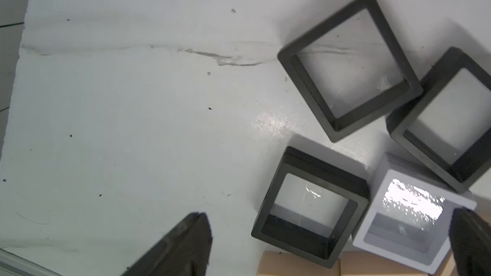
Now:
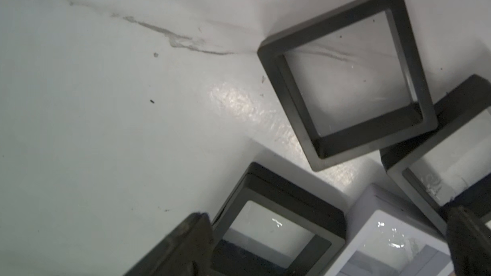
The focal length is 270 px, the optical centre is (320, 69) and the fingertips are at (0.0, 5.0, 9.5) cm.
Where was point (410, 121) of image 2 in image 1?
[401, 91]
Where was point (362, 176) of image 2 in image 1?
[377, 147]
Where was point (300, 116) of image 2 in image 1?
[316, 101]
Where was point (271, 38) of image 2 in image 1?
[285, 46]
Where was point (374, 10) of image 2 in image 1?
[355, 11]
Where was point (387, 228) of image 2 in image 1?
[403, 186]
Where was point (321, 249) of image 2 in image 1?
[351, 211]
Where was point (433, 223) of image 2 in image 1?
[442, 178]
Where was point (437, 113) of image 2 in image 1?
[422, 82]
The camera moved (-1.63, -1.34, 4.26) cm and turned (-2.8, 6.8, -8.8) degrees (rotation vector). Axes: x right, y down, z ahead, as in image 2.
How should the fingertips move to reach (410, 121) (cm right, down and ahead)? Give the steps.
In image 1: (401, 91)
Lens distortion: small
With the camera's turn undone = (401, 91) rotated by (2.8, -6.8, 8.8) degrees = (364, 87)
Parallax in x = 364 - 410 = -46 px
Pixels from centre = 364 - 320 = 44 px
Depth = (focal length × move right - pixels from centre × move ahead) / parallax = (270 × (-1.63) - 44 × 4.26) / (-46) = (-440.1 - 187.44) / (-46) = -627.54 / (-46) = 13.6 cm
Right of the camera = (x - centre x) × depth / focal length = (410 - 320) × 13.6 / 270 = 4.5 cm
Down from the camera = (y - centre y) × depth / focal length = (121 - 69) × 13.6 / 270 = 2.6 cm
Offset = (right, down, depth) - fingertips = (4.5, 2.6, 13.6) - (0.0, 5.0, 9.5) = (4.5, -2.4, 4.1) cm
Between the fingers? no
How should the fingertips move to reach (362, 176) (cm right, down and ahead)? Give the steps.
In image 1: (377, 147)
Lens distortion: small
With the camera's turn undone = (377, 147) rotated by (2.8, -6.8, 8.8) degrees = (333, 137)
Parallax in y = 137 - 176 = -39 px
Pixels from centre = 137 - 69 = 68 px
Depth = (focal length × move down - pixels from centre × move ahead) / parallax = (270 × (-1.34) - 68 × 4.26) / (-39) = (-361.8 - 289.68) / (-39) = -651.48 / (-39) = 16.7 cm
Right of the camera ≈ 2.6 cm
Down from the camera ≈ 6.2 cm
Offset = (right, down, depth) - fingertips = (2.6, 6.2, 16.7) - (0.0, 5.0, 9.5) = (2.6, 1.2, 7.2) cm
Between the fingers? no
